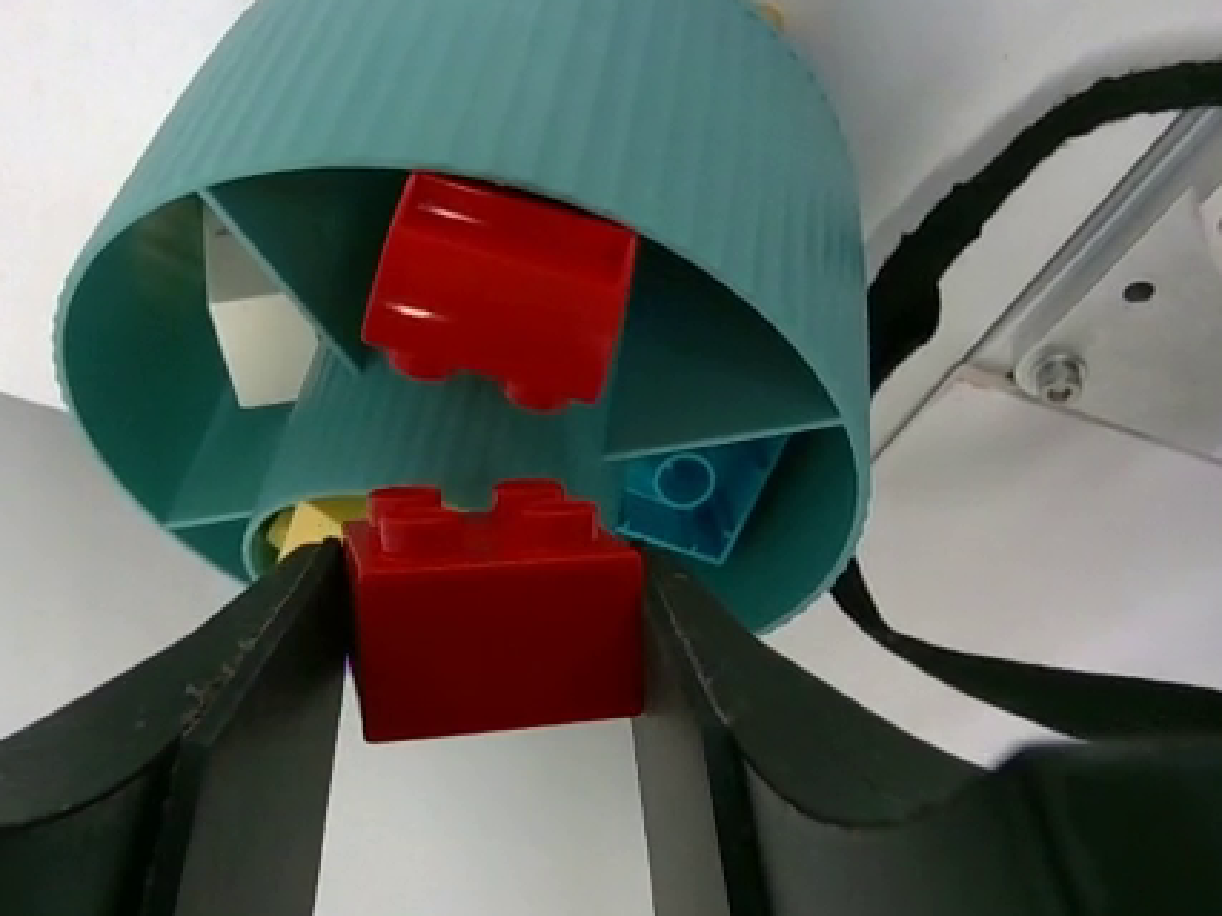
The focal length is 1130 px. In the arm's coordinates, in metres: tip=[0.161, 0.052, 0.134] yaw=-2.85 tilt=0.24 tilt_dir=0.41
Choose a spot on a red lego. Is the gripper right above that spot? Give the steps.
Red lego: pixel (499, 619)
Going straight down, the gripper lands at: (486, 573)
Offset right in the picture ≈ 0.006 m
Offset up in the picture ≈ 0.013 m, ignoring height (the point only appears below the landing spot because of the viewpoint)
Picture right, in the arm's axes = (cos(yaw), sin(yaw)) = (cos(-2.85), sin(-2.85)) = (-0.958, -0.287)
Picture up, in the arm's axes = (-sin(yaw), cos(yaw)) = (0.287, -0.958)
Move = offset right × picture right + offset up × picture up = 0.006 × (-0.958, -0.287) + 0.013 × (0.287, -0.958) = (-0.002, -0.014) m
Target = tip + move = (0.161, 0.052) + (-0.002, -0.014) = (0.159, 0.038) m
Distance to move = √((-0.002)² + (-0.014)²) = 0.014 m
Lined up (within 0.02 m)? 0.014 < 0.02, so yes
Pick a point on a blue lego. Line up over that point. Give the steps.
Blue lego: pixel (688, 502)
Going straight down, the gripper lands at: (486, 573)
Offset right in the picture ≈ 0.024 m
Offset up in the picture ≈ -0.065 m, ignoring height (the point only appears above the landing spot because of the viewpoint)
Picture right, in the arm's axes = (cos(yaw), sin(yaw)) = (cos(-2.85), sin(-2.85)) = (-0.958, -0.287)
Picture up, in the arm's axes = (-sin(yaw), cos(yaw)) = (0.287, -0.958)
Move = offset right × picture right + offset up × picture up = 0.024 × (-0.958, -0.287) + (-0.065) × (0.287, -0.958) = (-0.042, 0.055) m
Target = tip + move = (0.161, 0.052) + (-0.042, 0.055) = (0.119, 0.107) m
Distance to move = √((-0.042)² + 0.055²) = 0.069 m
Lined up already (within 0.02 m)? 0.069 ≥ 0.02, so no
